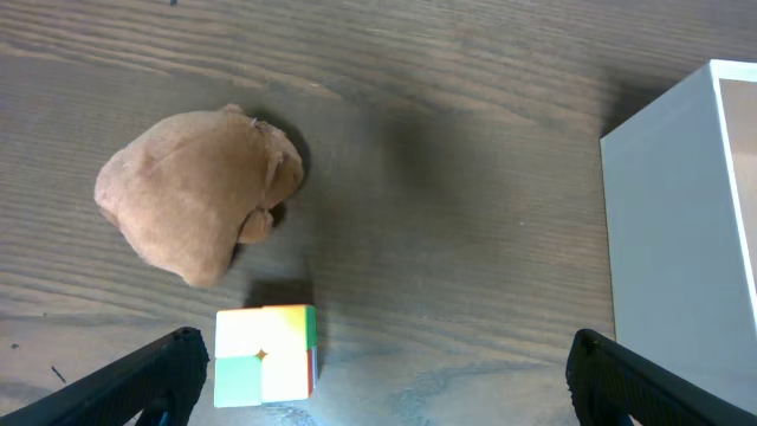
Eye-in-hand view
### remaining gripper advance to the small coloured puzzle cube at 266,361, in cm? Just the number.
7.8

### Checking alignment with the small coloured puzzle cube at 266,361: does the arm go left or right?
left

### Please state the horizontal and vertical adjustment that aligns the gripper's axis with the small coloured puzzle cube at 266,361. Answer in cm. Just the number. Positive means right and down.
-6.1, 8.8

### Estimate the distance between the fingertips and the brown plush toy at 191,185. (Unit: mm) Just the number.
147

